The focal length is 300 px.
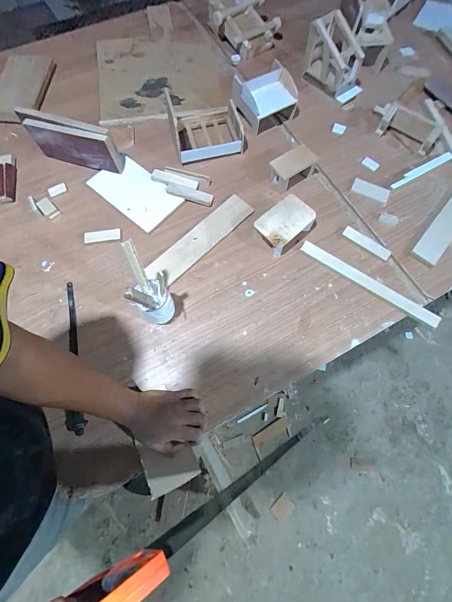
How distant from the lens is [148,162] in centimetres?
76.3

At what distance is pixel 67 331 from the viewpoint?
60.7 cm

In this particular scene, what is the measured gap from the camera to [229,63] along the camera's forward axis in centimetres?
88.2

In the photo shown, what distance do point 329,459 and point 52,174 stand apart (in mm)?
1347

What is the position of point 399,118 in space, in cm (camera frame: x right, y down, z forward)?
(44.2, -46.5, 75.7)

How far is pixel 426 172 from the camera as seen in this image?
742 mm

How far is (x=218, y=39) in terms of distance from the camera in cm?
85.9

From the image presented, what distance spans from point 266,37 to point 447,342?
1.40 meters

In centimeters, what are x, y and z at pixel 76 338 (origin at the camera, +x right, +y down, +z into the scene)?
(-30.1, 7.5, 60.0)

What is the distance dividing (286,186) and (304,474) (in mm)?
1077

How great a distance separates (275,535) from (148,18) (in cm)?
175.2

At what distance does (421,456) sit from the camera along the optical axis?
118.8cm

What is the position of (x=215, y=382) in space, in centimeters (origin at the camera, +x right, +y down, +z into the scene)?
(-2.1, 15.9, 57.6)

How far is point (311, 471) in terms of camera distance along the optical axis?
1178mm

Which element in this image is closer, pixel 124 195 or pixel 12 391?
pixel 12 391

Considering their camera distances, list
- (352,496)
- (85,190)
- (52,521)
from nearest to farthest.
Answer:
(52,521) < (85,190) < (352,496)

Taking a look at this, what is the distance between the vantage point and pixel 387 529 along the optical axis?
43.48 inches

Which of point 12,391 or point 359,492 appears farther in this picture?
point 359,492

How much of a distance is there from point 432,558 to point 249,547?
65.7 centimetres

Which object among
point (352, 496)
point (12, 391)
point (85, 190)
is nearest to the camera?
point (12, 391)

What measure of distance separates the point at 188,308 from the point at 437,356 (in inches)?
50.35

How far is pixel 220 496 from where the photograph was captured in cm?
114.5
